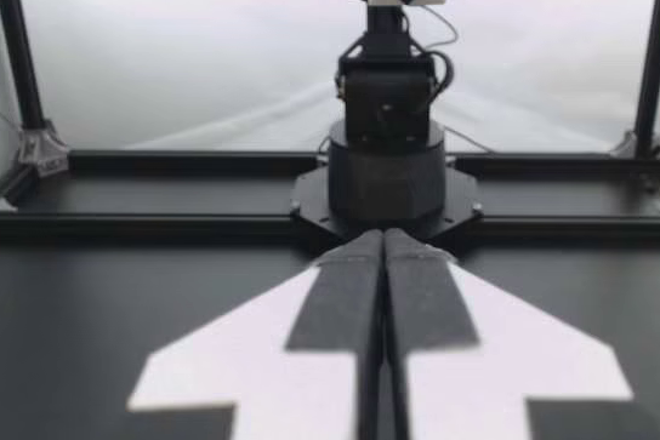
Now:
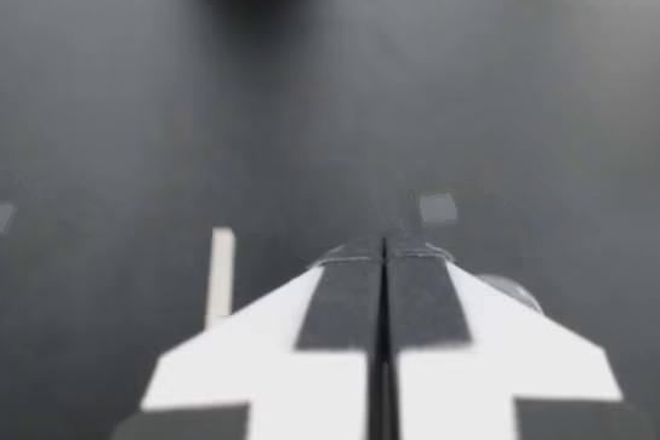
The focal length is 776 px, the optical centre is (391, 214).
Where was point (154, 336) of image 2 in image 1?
out of view
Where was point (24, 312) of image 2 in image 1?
out of view
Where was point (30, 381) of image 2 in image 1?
out of view
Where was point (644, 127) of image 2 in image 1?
out of view
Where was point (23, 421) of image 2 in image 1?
out of view
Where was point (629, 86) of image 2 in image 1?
out of view
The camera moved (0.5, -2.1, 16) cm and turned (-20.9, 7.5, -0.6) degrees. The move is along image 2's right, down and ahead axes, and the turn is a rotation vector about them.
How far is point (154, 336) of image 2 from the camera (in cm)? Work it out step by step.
Match in image 1: out of view, so can't triangulate
Estimated depth ≈ 32.7 cm
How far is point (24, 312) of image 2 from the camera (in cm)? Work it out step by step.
Match in image 1: out of view, so can't triangulate
Estimated depth ≈ 33.0 cm
